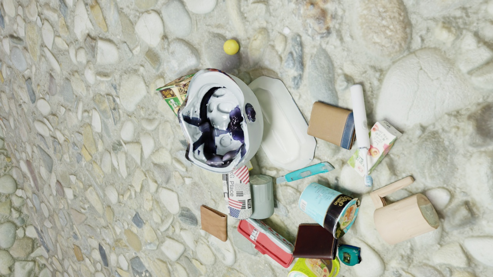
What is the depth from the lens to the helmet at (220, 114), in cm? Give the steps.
Edges: (218, 69), (218, 173)
Real size parallel to the image plane ~ 26.5 cm
Apparent size = 173 - 69 = 104 px
Focal length ~ 350 px
Depth = focal length * real size / apparent size = 350 * 26.5 / 104 = 89.2 cm
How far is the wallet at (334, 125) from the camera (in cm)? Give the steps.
Edges: (309, 122), (355, 135)
Real size parallel to the image plane ~ 11.4 cm
Apparent size = sqrt((355 - 309)**2 + (135 - 122)**2) = 48 px
Depth = focal length * real size / apparent size = 350 * 11.4 / 48 = 83.1 cm
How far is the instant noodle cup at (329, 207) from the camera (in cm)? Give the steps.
Edges: (306, 186), (352, 224)
Real size parallel to the image plane ~ 14.7 cm
Apparent size = sqrt((352 - 306)**2 + (224 - 186)**2) = 60 px
Depth = focal length * real size / apparent size = 350 * 14.7 / 60 = 85.8 cm
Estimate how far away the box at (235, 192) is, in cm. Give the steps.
Edges: (240, 167), (245, 219)
Real size parallel to the image plane ~ 14.3 cm
Apparent size = sqrt((245 - 240)**2 + (219 - 167)**2) = 52 px
Depth = focal length * real size / apparent size = 350 * 14.3 / 52 = 96.2 cm
